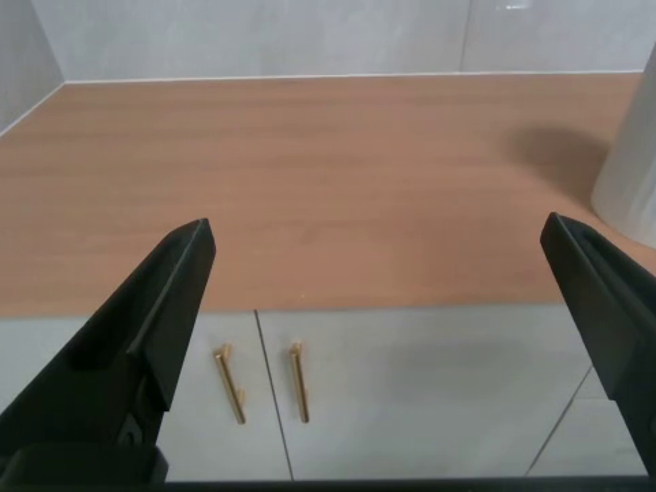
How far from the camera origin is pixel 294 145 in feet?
2.128

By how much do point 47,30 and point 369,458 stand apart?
934 mm

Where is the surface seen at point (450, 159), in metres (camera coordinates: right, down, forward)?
(0.170, -0.120, 0.608)

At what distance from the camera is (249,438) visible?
0.620 metres

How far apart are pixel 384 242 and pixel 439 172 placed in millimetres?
167

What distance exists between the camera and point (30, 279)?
443 mm

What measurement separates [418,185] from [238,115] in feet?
1.137

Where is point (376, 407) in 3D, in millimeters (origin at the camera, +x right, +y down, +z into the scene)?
(63, 209, 570)

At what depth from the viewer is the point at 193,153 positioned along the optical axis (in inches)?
25.00

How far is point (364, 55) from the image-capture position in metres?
0.854

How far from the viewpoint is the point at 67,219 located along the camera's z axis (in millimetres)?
518

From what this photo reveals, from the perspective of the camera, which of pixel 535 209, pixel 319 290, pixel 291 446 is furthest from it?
pixel 291 446

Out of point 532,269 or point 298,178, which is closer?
point 532,269

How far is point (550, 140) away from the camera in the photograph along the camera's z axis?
2.135ft

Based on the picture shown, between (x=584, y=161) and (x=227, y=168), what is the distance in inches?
19.20

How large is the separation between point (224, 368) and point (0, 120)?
1.884 ft

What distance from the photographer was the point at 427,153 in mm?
623

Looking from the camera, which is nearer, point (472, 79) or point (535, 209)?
point (535, 209)

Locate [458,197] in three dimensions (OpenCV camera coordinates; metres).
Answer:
(0.159, -0.059, 0.533)

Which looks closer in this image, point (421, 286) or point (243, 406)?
point (421, 286)

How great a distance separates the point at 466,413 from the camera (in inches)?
23.38

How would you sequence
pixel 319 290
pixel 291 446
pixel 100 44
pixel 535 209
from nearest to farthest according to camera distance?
pixel 319 290, pixel 535 209, pixel 291 446, pixel 100 44

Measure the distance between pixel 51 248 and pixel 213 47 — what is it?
0.528 m
